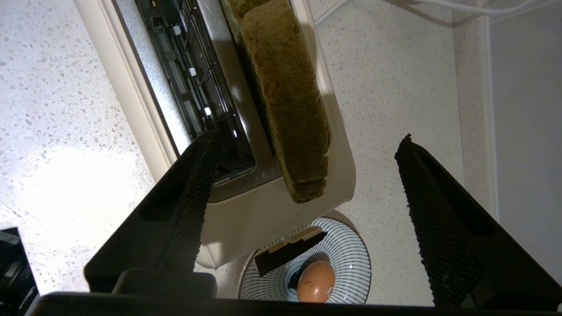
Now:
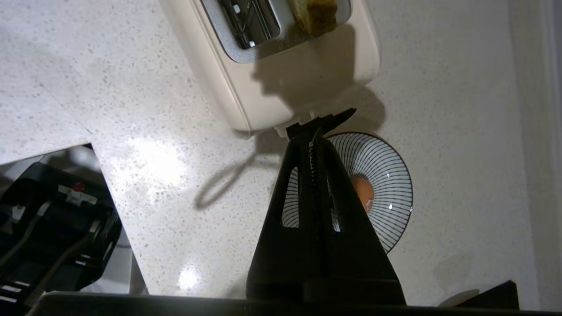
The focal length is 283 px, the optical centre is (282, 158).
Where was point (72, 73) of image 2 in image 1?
[0, 147]
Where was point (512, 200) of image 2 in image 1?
hidden
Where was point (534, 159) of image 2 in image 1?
hidden
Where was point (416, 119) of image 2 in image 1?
[376, 196]
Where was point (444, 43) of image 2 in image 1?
[404, 126]
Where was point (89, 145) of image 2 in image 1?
[15, 229]
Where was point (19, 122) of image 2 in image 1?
out of view
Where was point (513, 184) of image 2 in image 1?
hidden
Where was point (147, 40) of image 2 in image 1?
[101, 113]
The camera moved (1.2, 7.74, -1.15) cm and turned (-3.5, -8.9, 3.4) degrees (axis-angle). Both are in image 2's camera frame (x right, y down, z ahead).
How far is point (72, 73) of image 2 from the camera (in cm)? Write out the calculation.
Same point in image 1: (0, 147)
Lens distortion: small
Corrected for the turn = (0, 147) rotated by (3.5, 8.9, -3.4) degrees = (75, 146)
Disparity in y = 146 − 73 = 73 px
Pixels from centre = 146 − 158 = -12 px
Depth = (focal length × move down − pixels from centre × move ahead) ÷ disparity = (283 × 7.74 − (-12) × (-1.15)) ÷ 73 = (2190.42 − 13.8) ÷ 73 = 2176.62 ÷ 73 = 29.8 cm
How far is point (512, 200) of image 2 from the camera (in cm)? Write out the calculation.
Same point in image 1: hidden, so can't triangulate
Depth by eye ≈ 45.9 cm
